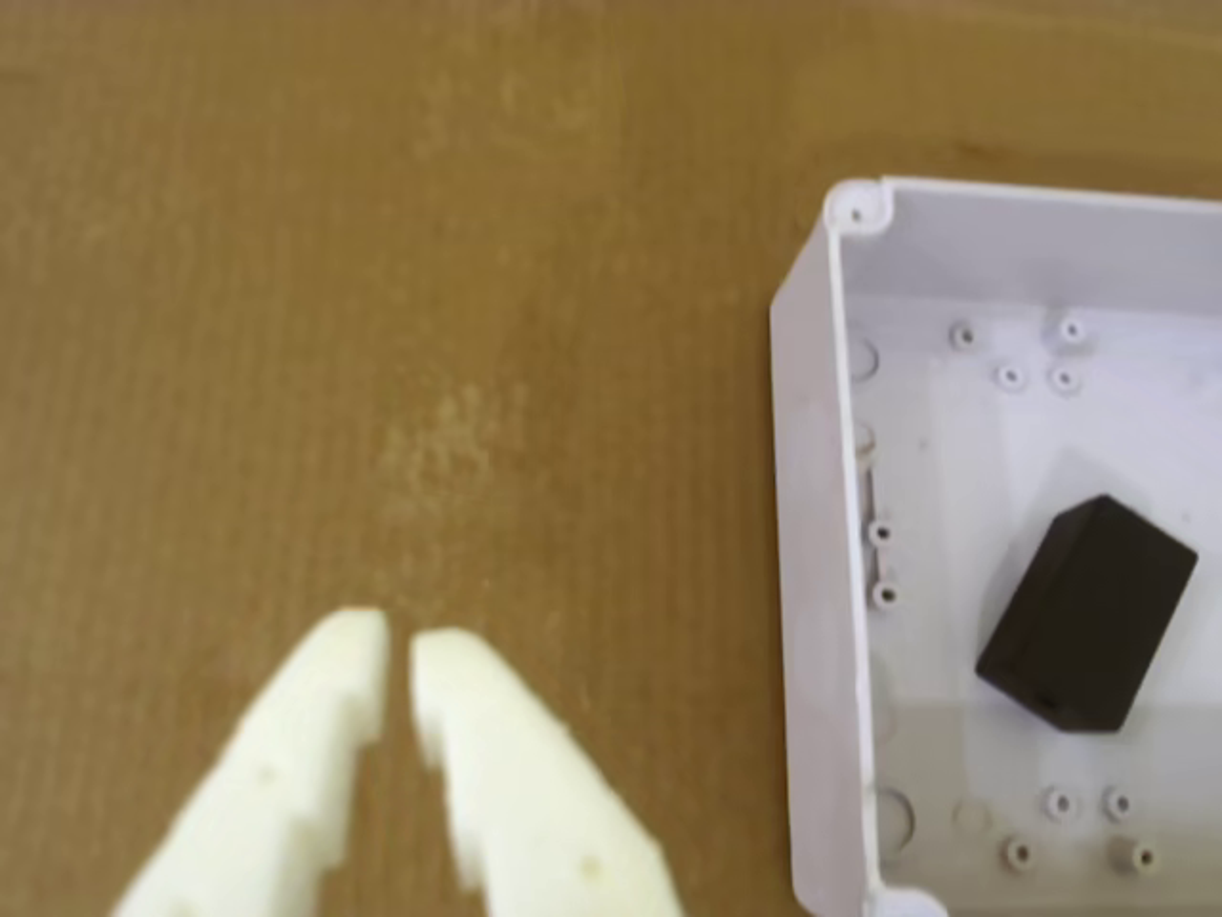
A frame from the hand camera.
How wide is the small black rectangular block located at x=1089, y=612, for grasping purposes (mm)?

The width of the small black rectangular block located at x=1089, y=612 is 21 millimetres.

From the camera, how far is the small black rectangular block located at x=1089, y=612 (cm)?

The small black rectangular block located at x=1089, y=612 has a depth from the camera of 24.5 centimetres.

